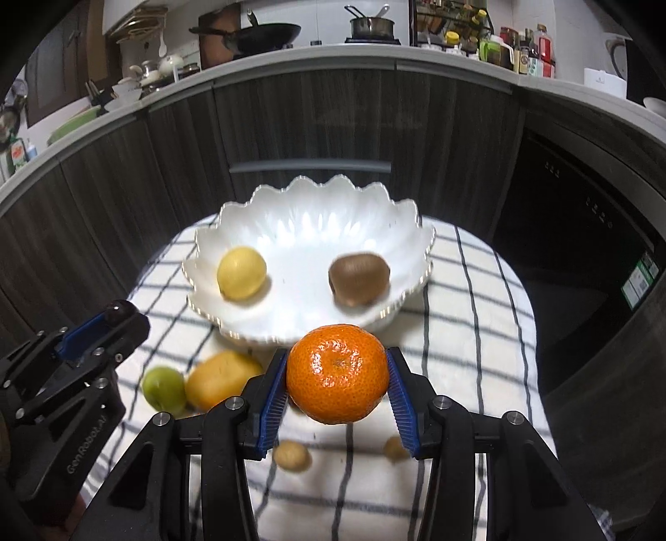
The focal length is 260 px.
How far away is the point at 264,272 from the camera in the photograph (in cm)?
28.7

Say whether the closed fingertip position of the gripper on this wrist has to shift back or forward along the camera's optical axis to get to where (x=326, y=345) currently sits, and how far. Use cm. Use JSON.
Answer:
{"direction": "back", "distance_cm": 2.5}

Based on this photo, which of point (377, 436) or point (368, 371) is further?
point (377, 436)

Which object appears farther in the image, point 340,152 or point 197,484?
point 340,152

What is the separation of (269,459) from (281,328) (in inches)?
5.33

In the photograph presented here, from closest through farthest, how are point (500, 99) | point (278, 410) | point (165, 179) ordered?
1. point (278, 410)
2. point (500, 99)
3. point (165, 179)

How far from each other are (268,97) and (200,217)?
641mm

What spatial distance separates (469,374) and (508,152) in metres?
0.760

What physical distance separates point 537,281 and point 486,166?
0.396m

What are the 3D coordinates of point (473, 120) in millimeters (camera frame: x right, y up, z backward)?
(406, 498, -565)

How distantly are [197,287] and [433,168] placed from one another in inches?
29.95

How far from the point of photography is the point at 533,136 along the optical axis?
1.500ft

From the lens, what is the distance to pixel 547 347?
44.6 centimetres

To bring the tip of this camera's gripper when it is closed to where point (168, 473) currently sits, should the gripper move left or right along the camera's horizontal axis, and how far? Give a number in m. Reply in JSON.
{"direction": "left", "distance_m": 0.044}

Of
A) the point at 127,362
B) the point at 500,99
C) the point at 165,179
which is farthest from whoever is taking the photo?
the point at 165,179

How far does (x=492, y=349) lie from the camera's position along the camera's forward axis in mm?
237

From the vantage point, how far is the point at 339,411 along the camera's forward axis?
9.1cm

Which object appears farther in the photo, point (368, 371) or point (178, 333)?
point (178, 333)

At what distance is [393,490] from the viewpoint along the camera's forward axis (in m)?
0.154

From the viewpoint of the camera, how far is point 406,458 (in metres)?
0.172

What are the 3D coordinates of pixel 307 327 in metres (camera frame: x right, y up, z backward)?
(-0.031, -0.042, -0.265)

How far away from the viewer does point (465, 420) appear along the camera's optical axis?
6.1 cm

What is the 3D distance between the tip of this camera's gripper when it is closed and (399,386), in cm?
4.8

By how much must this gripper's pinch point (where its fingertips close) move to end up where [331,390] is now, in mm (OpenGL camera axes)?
(-3, -2, 38)

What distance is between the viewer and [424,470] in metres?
0.162

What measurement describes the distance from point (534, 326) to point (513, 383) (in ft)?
0.314

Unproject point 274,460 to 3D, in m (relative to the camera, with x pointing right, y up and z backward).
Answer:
(-0.052, -0.144, -0.174)
